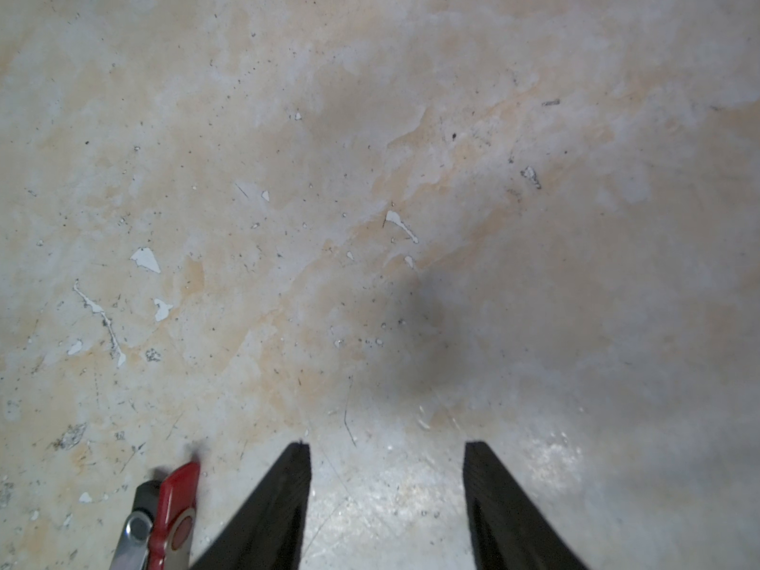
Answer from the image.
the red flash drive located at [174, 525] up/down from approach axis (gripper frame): 7.4 cm down.
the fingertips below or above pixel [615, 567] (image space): Above.
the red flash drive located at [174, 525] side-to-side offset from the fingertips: 9.2 cm left.
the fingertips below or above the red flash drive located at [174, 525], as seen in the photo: Above.
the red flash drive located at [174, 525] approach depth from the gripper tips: 2.2 cm.
